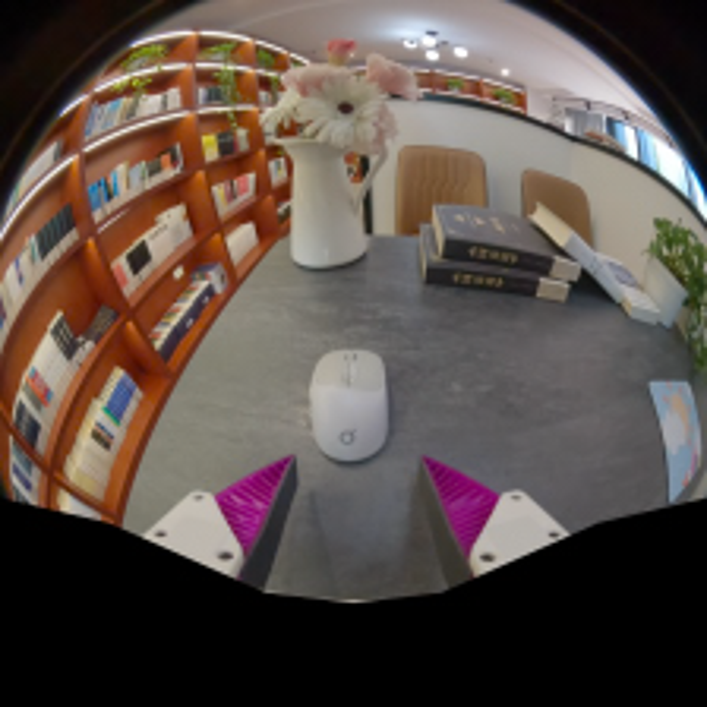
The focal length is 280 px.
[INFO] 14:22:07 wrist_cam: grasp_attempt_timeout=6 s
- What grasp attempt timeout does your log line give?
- 6 s
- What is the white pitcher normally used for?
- A pitcher is normally used for holding and pouring liquids.
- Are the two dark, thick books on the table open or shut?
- Both of the dark, thick books are shut.
- Determine the physical width of the white computer mouse at pixel x=348, y=405.
- 5.9 centimetres
- Which is nearer in depth, the white computer mouse at pixel x=348, y=405 or the grey table at pixel x=475, y=364?
- the white computer mouse
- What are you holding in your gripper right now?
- I'm not holding anything; the gripper's jaws are open and empty.
